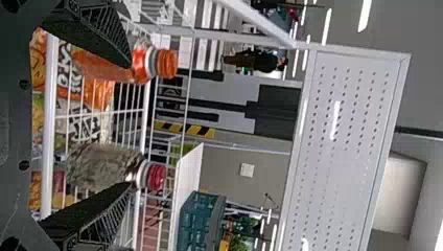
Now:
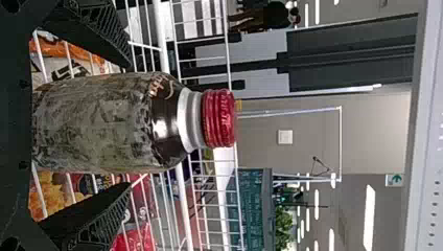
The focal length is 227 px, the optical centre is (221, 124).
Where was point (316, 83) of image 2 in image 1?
[275, 132]
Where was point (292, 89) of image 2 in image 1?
[256, 132]
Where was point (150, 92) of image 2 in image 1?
[127, 163]
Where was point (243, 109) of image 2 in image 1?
[215, 138]
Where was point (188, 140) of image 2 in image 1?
[139, 184]
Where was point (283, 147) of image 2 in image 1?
[244, 179]
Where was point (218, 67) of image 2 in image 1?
[198, 101]
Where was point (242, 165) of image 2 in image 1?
[203, 188]
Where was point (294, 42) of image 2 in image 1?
[264, 95]
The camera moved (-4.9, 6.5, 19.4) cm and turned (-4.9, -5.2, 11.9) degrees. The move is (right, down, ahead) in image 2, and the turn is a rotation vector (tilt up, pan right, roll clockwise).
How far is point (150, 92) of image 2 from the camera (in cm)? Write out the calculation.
In image 1: (127, 163)
Lens distortion: small
Corrected for the turn = (127, 163) rotated by (4.9, 5.2, -11.9) degrees = (159, 158)
Shift in y = 158 − 92 = 66 px
Pixels from centre = 158 − 124 = 34 px
Depth = (focal length × move down − pixels from centre × move ahead) / shift = (227 × 6.5 − 34 × 19.4) / 66 = (1475.5 − 659.6) / 66 = 815.9 / 66 = 12.4 cm
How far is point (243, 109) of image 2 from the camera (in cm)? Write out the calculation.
In image 1: (215, 138)
Lens distortion: small
Corrected for the turn = (215, 138) rotated by (4.9, 5.2, -11.9) degrees = (236, 118)
Shift in y = 118 − 109 = 9 px, too small to triangulate
Estimated depth ≈ 205.7 cm
